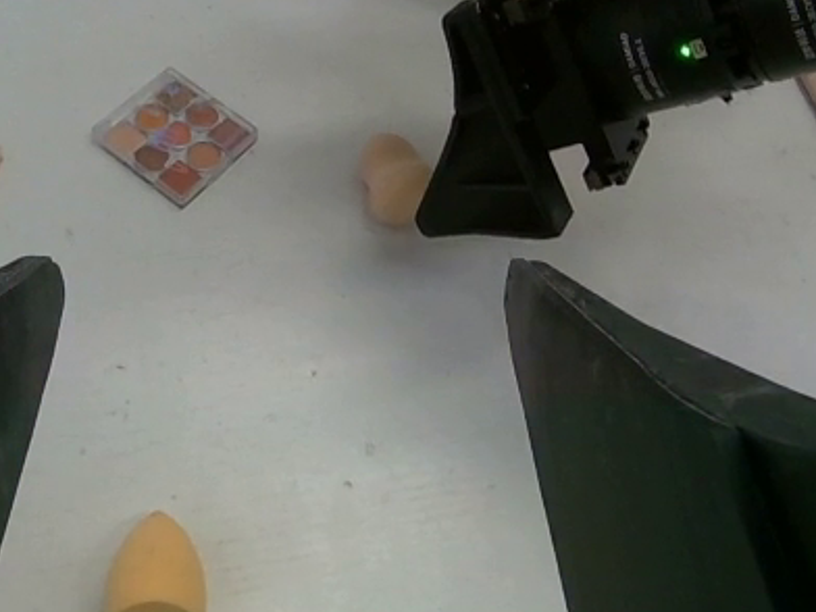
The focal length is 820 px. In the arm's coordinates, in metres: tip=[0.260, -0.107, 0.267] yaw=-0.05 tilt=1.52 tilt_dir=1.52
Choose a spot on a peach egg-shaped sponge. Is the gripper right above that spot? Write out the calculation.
Peach egg-shaped sponge: pixel (155, 581)
Going straight down, the gripper lands at: (220, 568)
Error right in the picture ≈ -0.025 m
Error up in the picture ≈ -0.013 m
Picture right, in the arm's axes = (cos(yaw), sin(yaw)) = (cos(-0.05), sin(-0.05)) = (0.999, -0.050)
Picture up, in the arm's axes = (-sin(yaw), cos(yaw)) = (0.050, 0.999)
Move = error right × picture right + error up × picture up = -0.025 × (0.999, -0.050) + (-0.013) × (0.050, 0.999) = (-0.026, -0.012) m
New position = tip + move = (0.260, -0.107) + (-0.026, -0.012) = (0.234, -0.119) m
Length of the move = √((-0.026)² + (-0.012)²) = 0.029 m
Lined up (within 0.02 m)? 0.029 ≥ 0.02, so no
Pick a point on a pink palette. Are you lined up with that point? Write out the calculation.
Pink palette: pixel (180, 136)
Going straight down, the gripper lands at: (220, 568)
Error right in the picture ≈ -0.040 m
Error up in the picture ≈ 0.227 m
Picture right, in the arm's axes = (cos(yaw), sin(yaw)) = (cos(-0.05), sin(-0.05)) = (0.999, -0.050)
Picture up, in the arm's axes = (-sin(yaw), cos(yaw)) = (0.050, 0.999)
Move = error right × picture right + error up × picture up = -0.040 × (0.999, -0.050) + 0.227 × (0.050, 0.999) = (-0.029, 0.229) m
New position = tip + move = (0.260, -0.107) + (-0.029, 0.229) = (0.231, 0.122) m
Length of the move = √((-0.029)² + 0.229²) = 0.231 m
Lined up (within 0.02 m)? 0.231 ≥ 0.02, so no
